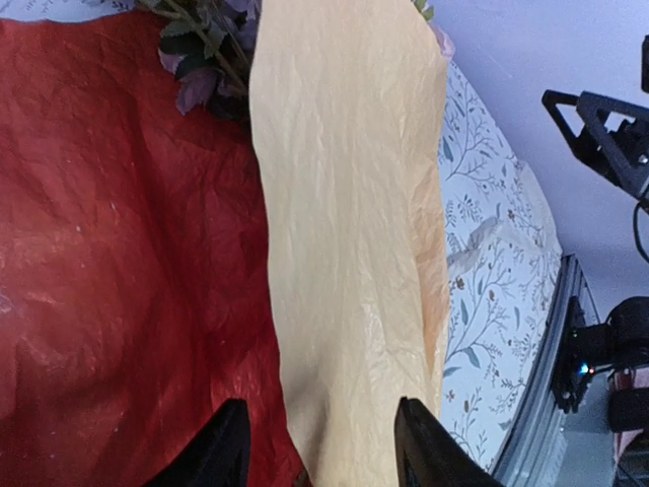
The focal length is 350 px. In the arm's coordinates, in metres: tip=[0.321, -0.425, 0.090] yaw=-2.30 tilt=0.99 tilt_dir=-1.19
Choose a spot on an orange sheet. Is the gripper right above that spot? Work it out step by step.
Orange sheet: pixel (123, 255)
Where the gripper would land: (315, 413)
Offset right in the picture ≈ -0.061 m
Offset up in the picture ≈ 0.050 m
Picture right, in the arm's axes = (cos(yaw), sin(yaw)) = (cos(-2.30), sin(-2.30)) = (-0.666, -0.746)
Picture up, in the arm's axes = (-sin(yaw), cos(yaw)) = (0.746, -0.666)
Move = offset right × picture right + offset up × picture up = -0.061 × (-0.666, -0.746) + 0.050 × (0.746, -0.666) = (0.078, 0.012) m
Goal = tip + move = (0.321, -0.425) + (0.078, 0.012) = (0.399, -0.413) m
Length of the move = √(0.078² + 0.012²) = 0.079 m
Lined up (within 0.02 m)? 0.079 ≥ 0.02, so no
